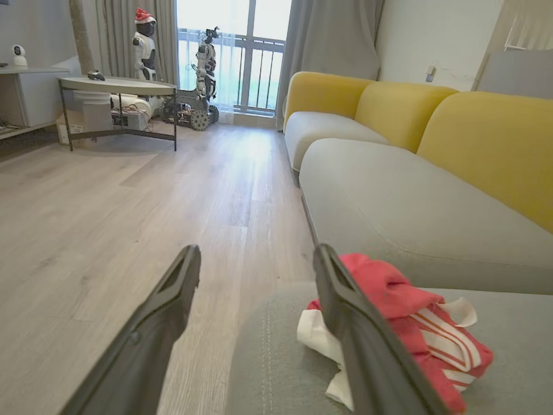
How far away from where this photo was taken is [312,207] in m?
1.202

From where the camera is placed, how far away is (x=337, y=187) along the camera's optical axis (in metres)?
0.947

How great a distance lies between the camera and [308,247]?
3.932 feet

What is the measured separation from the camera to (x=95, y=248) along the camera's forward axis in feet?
3.276

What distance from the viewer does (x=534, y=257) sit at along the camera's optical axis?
657 millimetres

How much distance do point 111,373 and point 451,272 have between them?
66.5 cm

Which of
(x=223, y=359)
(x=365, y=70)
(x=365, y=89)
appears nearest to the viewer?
(x=223, y=359)

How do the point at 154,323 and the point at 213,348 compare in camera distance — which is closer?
the point at 154,323

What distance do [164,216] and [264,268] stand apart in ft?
1.831

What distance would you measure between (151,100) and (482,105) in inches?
116.33

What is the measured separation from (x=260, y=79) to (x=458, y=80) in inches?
92.84

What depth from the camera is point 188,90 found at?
3011 mm

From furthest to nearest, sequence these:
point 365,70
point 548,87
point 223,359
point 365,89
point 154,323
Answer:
point 365,70, point 365,89, point 548,87, point 223,359, point 154,323

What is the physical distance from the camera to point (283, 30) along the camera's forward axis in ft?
11.126

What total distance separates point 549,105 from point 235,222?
119.9 centimetres

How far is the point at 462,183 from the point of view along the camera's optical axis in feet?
3.425

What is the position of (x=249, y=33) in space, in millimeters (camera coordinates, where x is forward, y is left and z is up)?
(3409, 331, 2089)

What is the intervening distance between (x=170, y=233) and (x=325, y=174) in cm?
67.0

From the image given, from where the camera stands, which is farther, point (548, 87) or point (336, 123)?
point (336, 123)

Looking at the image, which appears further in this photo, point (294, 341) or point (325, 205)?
point (325, 205)

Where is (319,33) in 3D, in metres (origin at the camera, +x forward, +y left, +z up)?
(3.115, -0.466, 1.881)

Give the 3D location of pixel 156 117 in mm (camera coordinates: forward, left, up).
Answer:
(3191, 1381, 1028)

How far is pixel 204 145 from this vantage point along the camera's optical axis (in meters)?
2.465
